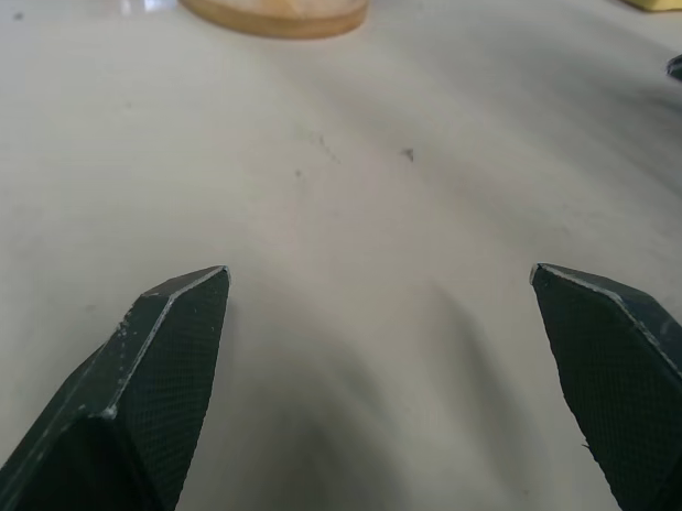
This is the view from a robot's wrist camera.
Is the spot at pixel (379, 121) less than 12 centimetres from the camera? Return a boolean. False
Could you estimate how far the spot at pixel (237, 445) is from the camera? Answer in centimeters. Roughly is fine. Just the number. 10
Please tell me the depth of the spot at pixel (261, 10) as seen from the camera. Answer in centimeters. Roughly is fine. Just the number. 23
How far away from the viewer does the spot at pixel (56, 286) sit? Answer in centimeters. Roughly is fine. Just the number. 12
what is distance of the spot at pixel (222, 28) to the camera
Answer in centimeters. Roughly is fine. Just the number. 24
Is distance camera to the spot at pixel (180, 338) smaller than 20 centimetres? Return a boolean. True
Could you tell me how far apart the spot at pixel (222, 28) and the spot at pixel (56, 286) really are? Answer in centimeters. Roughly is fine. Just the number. 18
